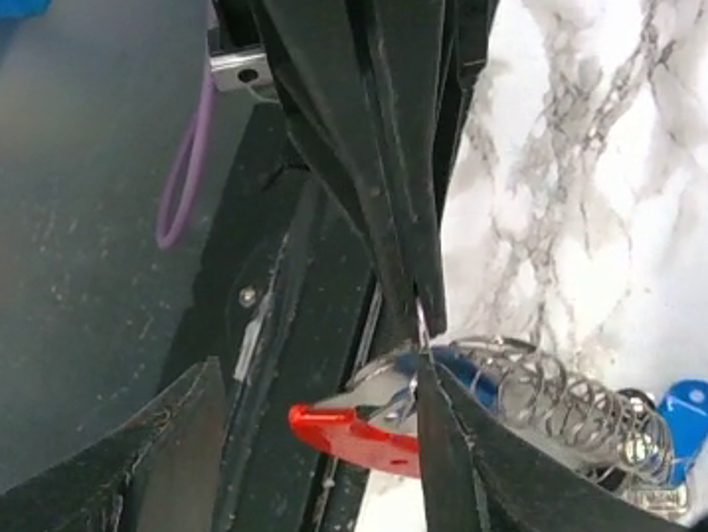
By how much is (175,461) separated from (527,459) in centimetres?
4.9

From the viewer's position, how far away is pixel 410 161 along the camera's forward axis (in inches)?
6.83

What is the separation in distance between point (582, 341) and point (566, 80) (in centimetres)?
14.6

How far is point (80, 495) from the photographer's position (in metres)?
0.086

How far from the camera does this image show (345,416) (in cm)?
21.5

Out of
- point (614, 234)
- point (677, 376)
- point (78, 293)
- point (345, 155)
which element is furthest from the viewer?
point (78, 293)

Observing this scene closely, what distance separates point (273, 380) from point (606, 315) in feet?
0.594

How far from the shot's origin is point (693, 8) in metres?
0.395

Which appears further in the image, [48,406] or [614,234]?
[48,406]

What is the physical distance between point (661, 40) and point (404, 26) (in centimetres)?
28.1

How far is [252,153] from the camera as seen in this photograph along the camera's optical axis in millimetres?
506

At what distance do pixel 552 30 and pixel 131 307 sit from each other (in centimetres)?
30.9

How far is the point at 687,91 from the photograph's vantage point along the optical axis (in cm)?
37.9

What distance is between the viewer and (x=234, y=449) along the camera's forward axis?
1.392 feet

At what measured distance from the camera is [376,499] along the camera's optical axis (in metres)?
0.375

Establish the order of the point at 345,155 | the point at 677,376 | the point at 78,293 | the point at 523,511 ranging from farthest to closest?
the point at 78,293, the point at 677,376, the point at 345,155, the point at 523,511

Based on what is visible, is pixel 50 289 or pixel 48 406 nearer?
pixel 48 406

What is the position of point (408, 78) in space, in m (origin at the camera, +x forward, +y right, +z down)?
(0.169, 0.012, -0.041)

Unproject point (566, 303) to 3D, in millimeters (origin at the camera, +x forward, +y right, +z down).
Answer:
(367, 100, 18)

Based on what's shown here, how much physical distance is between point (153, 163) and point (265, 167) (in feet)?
0.338

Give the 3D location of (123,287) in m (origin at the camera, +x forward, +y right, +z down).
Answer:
(0.517, -0.154, 0.015)

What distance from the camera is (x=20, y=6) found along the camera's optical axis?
693mm
